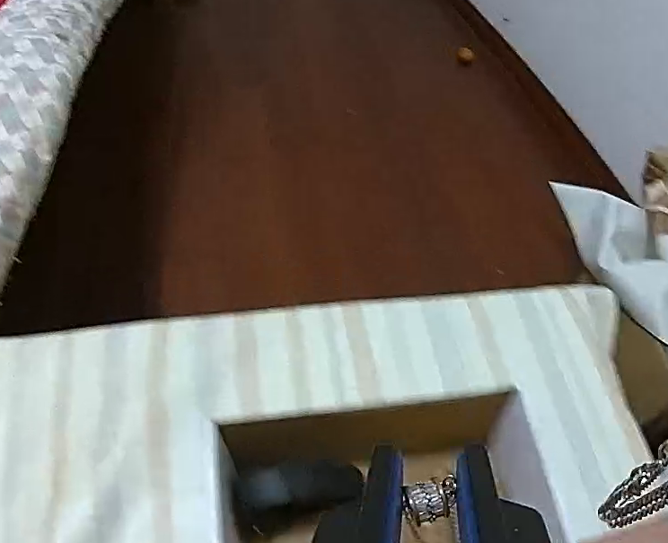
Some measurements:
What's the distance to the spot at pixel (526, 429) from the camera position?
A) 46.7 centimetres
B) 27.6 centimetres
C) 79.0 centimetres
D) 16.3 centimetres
B) 27.6 centimetres
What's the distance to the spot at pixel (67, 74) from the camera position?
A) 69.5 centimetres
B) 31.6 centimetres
A) 69.5 centimetres
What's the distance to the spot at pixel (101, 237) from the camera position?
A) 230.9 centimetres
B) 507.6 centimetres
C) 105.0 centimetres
C) 105.0 centimetres
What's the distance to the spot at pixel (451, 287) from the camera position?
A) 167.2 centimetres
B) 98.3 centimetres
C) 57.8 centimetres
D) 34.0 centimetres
B) 98.3 centimetres
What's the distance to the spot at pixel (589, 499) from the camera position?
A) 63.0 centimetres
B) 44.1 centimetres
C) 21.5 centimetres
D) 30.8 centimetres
D) 30.8 centimetres
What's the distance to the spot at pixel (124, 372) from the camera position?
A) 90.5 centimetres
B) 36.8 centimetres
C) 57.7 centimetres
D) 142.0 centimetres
B) 36.8 centimetres
